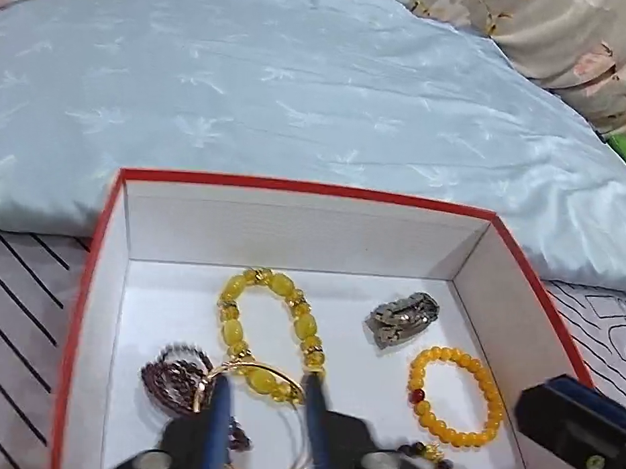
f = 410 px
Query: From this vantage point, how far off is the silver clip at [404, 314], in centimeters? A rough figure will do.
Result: 23 cm
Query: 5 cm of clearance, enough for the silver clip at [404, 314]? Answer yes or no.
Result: yes
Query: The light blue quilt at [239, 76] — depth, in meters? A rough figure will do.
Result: 0.37 m
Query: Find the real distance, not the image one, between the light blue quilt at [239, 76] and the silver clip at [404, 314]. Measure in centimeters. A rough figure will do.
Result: 27 cm
